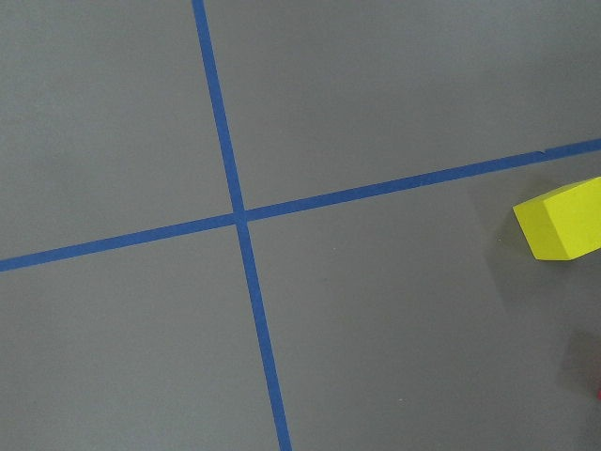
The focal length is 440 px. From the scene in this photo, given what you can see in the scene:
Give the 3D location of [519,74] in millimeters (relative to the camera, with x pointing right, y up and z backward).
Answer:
(191, 133, -378)

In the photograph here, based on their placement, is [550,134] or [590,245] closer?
[590,245]

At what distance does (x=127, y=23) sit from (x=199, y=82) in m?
0.084

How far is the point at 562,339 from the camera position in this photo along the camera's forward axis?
37.1 centimetres

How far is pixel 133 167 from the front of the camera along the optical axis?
1.252 feet

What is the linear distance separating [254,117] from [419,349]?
24.5 cm

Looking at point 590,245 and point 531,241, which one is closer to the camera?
point 590,245

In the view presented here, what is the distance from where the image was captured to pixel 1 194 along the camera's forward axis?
1.256 ft

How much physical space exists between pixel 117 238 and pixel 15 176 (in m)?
0.107

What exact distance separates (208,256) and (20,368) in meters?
0.192

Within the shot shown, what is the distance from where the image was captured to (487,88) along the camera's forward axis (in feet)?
1.241

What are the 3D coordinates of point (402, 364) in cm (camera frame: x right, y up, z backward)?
(8.7, -11.7, -37.3)

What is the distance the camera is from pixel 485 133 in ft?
1.238

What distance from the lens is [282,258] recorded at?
1.238ft

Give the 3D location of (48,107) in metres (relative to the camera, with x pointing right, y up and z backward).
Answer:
(-0.223, 0.106, -0.385)

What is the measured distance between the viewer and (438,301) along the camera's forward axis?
1.227 ft

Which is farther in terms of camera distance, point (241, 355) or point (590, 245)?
point (241, 355)

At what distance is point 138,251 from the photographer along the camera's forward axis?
0.379 m

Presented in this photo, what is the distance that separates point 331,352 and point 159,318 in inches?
5.98

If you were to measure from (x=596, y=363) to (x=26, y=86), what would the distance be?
0.552 metres

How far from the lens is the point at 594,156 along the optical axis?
375 millimetres
